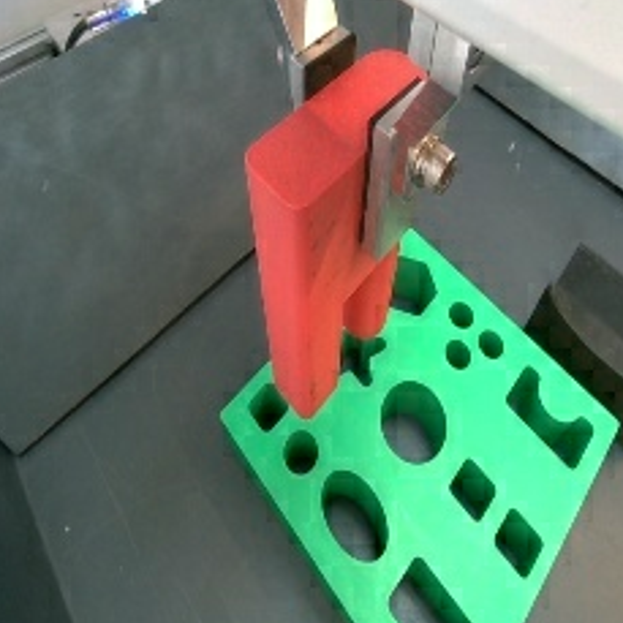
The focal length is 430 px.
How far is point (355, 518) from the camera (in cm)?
35.4
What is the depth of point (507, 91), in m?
0.616
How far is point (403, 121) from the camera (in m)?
0.118
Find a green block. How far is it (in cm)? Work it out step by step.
Position in the image: (447, 531)
Endpoints: (319, 569), (540, 348)
Apparent size = √((540 − 319)² + (569 − 348)²) = 313 px
Physical size ≈ 23.4 cm
Depth = focal length × physical size / apparent size = 430 × 23.4 / 313 = 32.1 cm
